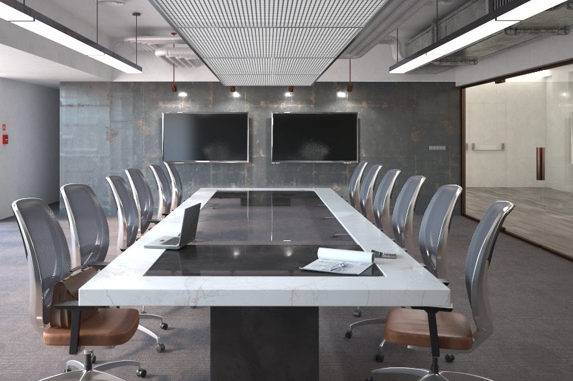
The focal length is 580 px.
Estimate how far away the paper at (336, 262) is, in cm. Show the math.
Edges: (301, 269), (373, 253)
Actual size: about 44.3 cm
Size in pixels = sqrt((373 - 301)^2 + (269 - 253)^2) = 74 px
Depth = focal length * actual size / size in pixels = 580 * 44.3 / 74 = 347.2 cm
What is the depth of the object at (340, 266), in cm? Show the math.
Edges: (330, 270), (348, 264)
Actual size: about 11.1 cm
Size in pixels = sqrt((348 - 330)^2 + (270 - 264)^2) = 19 px
Depth = focal length * actual size / size in pixels = 580 * 11.1 / 19 = 338.8 cm
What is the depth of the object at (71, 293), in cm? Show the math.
Edges: (69, 276), (69, 328)
Actual size: about 30.5 cm
Size in pixels = 328 - 276 = 52 px
Depth = focal length * actual size / size in pixels = 580 * 30.5 / 52 = 340.2 cm
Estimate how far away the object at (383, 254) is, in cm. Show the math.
Edges: (370, 251), (396, 256)
Actual size: about 17.0 cm
Size in pixels = sqrt((396 - 370)^2 + (256 - 251)^2) = 26 px
Depth = focal length * actual size / size in pixels = 580 * 17.0 / 26 = 379.2 cm
